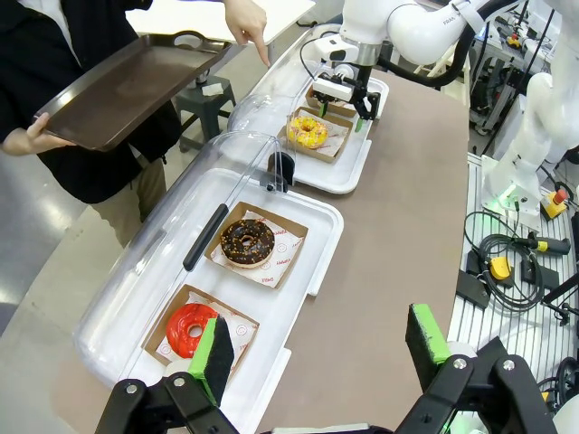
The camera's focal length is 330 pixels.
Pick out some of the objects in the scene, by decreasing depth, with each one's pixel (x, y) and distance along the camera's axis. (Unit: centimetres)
gray stool: [208, 110]; 163.1 cm
brown cardboard tray: [345, 111]; 78.2 cm
brown cardboard tray: [334, 119]; 77.8 cm
red emergency stop button: [562, 194]; 77.1 cm
yellow frosted donut: [308, 132]; 72.6 cm
white plastic tray: [288, 75]; 61.4 cm
brown cardboard tray: [237, 213]; 59.9 cm
clear plastic cover: [282, 89]; 57.7 cm
chocolate donut: [248, 243]; 56.3 cm
red frosted donut: [190, 316]; 48.3 cm
brown cardboard tray: [156, 335]; 46.6 cm
white plastic tray: [248, 392]; 44.4 cm
clear plastic cover: [109, 337]; 35.2 cm

